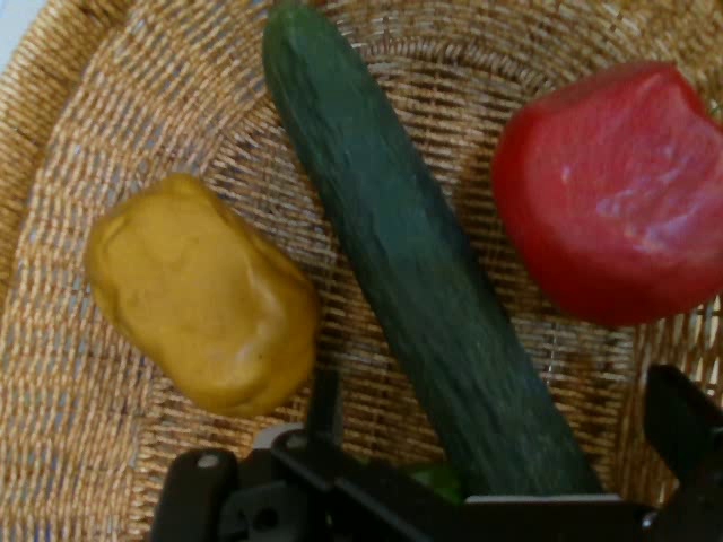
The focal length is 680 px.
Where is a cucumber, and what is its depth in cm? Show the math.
Location: (418, 272)
Edge pixels: (362, 289), (465, 233)
Span in the image = √((465 - 362)² + (289 - 233)²) = 117 px
True span ≈ 3.8 cm
Depth = focal length · true span / span in the image = 680 · 3.8 / 117 = 22.1 cm
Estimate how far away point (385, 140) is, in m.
0.224
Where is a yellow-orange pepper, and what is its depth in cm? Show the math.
Location: (205, 294)
Edge pixels: (114, 208), (300, 388)
Span in the image = √((300 - 114)² + (388 - 208)²) = 259 px
True span ≈ 8.9 cm
Depth = focal length · true span / span in the image = 680 · 8.9 / 259 = 23.4 cm
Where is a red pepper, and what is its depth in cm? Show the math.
Location: (616, 192)
Edge pixels: (607, 70), (607, 325)
Span in the image = 325 - 70 = 255 px
True span ≈ 7.4 cm
Depth = focal length · true span / span in the image = 680 · 7.4 / 255 = 19.7 cm
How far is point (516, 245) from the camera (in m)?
0.208
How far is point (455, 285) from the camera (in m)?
0.209
